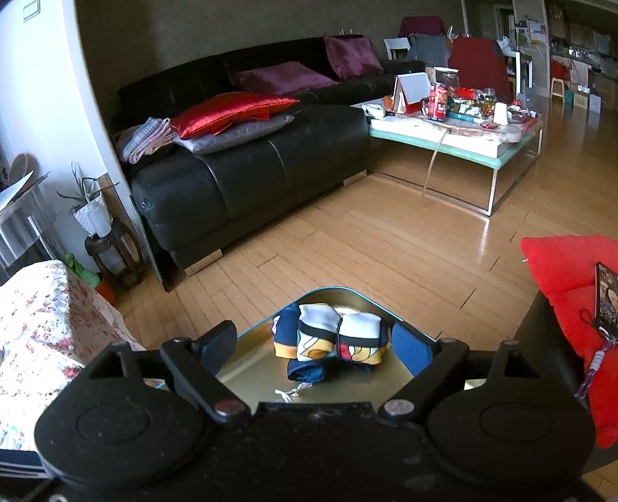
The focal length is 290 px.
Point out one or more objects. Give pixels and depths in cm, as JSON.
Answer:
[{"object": "tin", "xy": [251, 371], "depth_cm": 23.7}]

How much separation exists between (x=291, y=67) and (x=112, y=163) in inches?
66.61

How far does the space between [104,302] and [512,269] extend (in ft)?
3.869

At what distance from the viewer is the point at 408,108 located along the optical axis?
1.050m

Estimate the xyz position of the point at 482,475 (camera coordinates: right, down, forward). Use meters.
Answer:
(0.029, 0.038, 0.032)

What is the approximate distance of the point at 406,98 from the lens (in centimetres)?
101.6

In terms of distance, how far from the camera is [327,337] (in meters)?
0.213

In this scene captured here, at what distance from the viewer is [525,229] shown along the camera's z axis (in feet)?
2.800

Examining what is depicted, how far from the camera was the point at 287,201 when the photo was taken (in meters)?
1.085

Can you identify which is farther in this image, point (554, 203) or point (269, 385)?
point (554, 203)

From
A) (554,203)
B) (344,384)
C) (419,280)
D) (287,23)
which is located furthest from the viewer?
(287,23)

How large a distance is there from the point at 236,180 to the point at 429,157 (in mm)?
1013

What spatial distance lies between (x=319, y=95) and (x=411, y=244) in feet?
4.336

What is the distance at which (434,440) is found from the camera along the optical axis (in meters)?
0.044

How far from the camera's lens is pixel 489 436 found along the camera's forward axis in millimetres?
41

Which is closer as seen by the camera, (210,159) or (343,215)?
(210,159)

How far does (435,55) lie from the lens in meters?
2.323

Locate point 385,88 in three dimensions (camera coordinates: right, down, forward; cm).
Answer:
(54.2, -131.3, 196.5)
